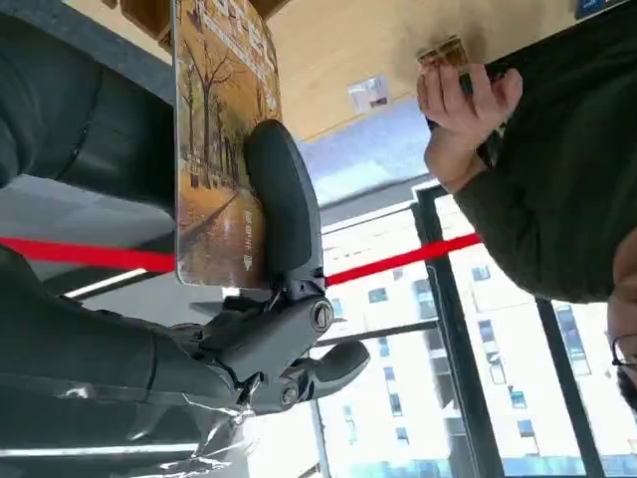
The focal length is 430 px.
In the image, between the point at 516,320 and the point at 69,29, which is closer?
the point at 69,29

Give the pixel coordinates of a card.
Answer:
(219, 150)

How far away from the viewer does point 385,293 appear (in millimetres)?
3564

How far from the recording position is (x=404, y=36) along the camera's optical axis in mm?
518

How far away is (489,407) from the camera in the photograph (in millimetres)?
2960

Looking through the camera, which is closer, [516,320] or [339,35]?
[339,35]

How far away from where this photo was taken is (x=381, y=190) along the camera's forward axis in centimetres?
361.0

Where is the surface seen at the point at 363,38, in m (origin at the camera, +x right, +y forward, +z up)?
(0.052, 0.505, 0.234)

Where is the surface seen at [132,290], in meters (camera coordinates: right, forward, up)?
(-1.629, 3.669, -0.449)

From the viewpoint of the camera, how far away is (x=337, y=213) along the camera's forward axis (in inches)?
148.14

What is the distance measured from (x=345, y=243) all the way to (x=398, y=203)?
26.13 inches

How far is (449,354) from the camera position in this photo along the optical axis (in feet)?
10.313

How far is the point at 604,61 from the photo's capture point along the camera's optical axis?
701mm

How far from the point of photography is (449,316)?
319.6cm

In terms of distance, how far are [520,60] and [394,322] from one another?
113.38 inches

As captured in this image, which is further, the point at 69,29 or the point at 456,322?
the point at 456,322

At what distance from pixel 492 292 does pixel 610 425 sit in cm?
101.5

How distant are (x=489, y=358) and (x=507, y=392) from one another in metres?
0.238
